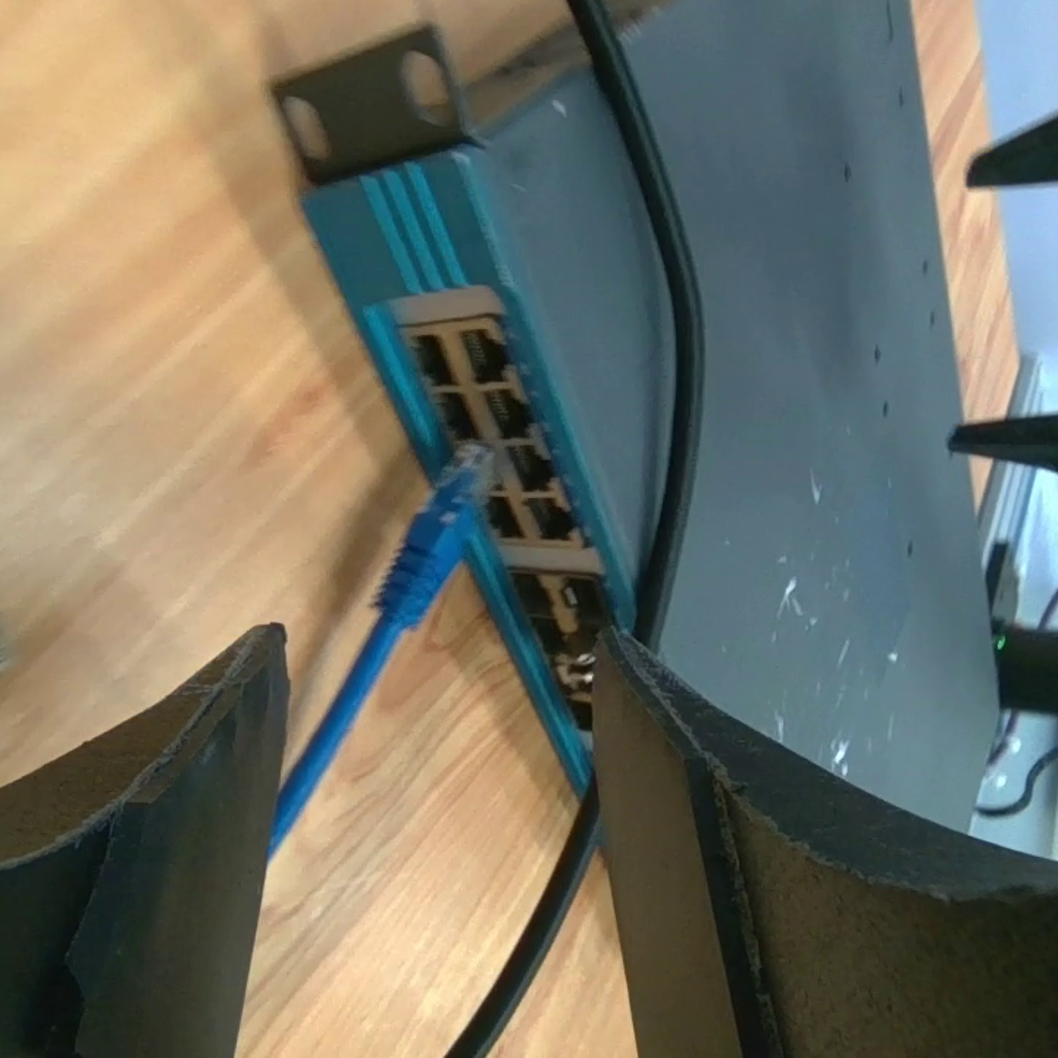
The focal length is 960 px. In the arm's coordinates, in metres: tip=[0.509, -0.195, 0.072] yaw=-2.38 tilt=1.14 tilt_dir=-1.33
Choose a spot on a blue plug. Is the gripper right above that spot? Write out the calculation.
Blue plug: pixel (440, 520)
Going straight down, the gripper lands at: (236, 639)
Offset right in the image ≈ 0.038 m
Offset up in the image ≈ 0.024 m
Image right, in the arm's axes = (cos(yaw), sin(yaw)) = (cos(-2.38), sin(-2.38)) = (-0.724, -0.690)
Image up, in the arm's axes = (-sin(yaw), cos(yaw)) = (0.690, -0.724)
Move = offset right × image right + offset up × image up = 0.038 × (-0.724, -0.690) + 0.024 × (0.690, -0.724) = (-0.011, -0.044) m
Goal = tip + move = (0.509, -0.195) + (-0.011, -0.044) = (0.498, -0.239) m
Length of the move = √((-0.011)² + (-0.044)²) = 0.045 m
Lined up (within 0.02 m)? 0.045 ≥ 0.02, so no
